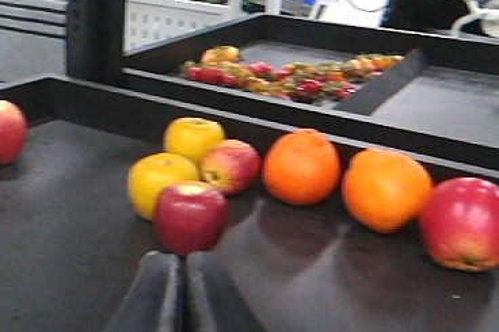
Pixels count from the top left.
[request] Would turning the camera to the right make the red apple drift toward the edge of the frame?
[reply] no
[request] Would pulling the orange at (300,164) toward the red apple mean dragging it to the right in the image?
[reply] yes
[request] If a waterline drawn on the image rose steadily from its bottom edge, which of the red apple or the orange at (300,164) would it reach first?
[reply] the red apple
